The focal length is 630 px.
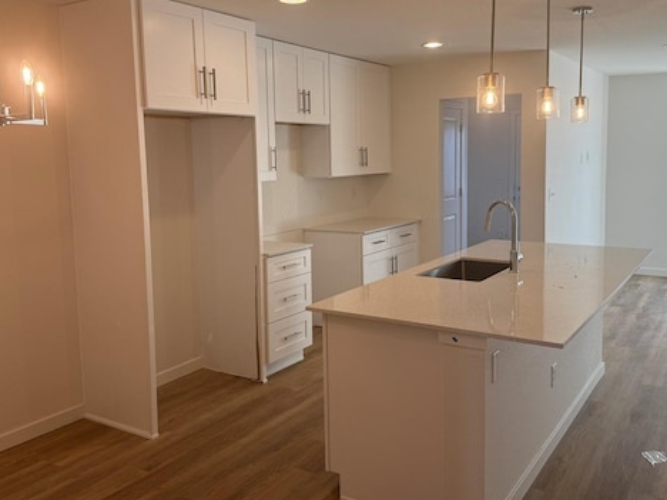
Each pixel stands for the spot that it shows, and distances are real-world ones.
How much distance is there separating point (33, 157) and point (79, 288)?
2.65 feet

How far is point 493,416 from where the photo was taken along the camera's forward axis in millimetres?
2488

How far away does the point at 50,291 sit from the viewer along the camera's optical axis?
12.1 feet

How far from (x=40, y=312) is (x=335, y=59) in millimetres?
3094

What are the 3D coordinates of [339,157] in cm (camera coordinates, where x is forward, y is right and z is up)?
(544, 6, 81)

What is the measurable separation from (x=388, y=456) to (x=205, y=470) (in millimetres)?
1032

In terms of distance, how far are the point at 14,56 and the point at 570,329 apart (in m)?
3.10

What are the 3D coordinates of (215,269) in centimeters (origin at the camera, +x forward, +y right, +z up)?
(446, -83, -14)

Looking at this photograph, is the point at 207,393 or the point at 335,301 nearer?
the point at 335,301

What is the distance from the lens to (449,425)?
8.15 feet

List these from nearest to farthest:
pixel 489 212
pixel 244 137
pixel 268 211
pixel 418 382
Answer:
pixel 418 382
pixel 489 212
pixel 244 137
pixel 268 211

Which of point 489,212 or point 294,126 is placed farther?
point 294,126

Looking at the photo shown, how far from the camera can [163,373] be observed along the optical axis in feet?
14.5

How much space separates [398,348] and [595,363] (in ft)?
7.05

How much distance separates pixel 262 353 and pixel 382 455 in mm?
1759

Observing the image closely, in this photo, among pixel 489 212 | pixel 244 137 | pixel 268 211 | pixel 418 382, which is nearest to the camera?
pixel 418 382

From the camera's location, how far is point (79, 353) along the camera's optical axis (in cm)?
386

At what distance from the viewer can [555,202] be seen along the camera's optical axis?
226 inches

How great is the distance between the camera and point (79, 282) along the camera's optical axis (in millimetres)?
3783

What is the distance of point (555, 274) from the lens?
10.9 feet

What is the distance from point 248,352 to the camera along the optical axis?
14.5ft

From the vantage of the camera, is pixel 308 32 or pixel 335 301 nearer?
pixel 335 301

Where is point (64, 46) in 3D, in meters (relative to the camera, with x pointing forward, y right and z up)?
(3.58, -1.53, 1.17)
